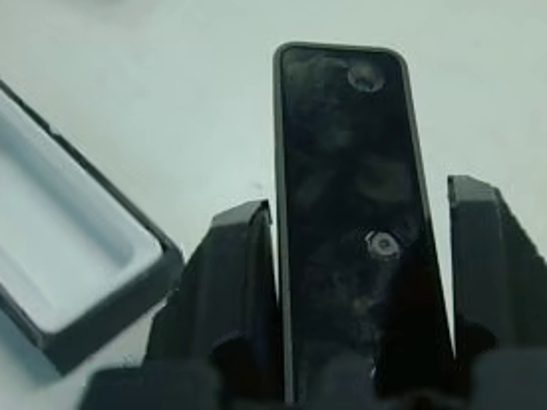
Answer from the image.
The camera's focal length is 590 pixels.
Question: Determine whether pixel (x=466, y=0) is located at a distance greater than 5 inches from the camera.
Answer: Yep.

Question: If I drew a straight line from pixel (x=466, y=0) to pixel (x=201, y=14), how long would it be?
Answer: 5.3 inches.

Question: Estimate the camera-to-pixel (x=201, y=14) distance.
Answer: 11.6 inches.

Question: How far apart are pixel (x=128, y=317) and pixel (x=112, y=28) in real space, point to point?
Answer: 5.9 inches.

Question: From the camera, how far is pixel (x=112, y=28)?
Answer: 11.3 inches.

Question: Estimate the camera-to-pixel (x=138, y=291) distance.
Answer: 7.6 inches.

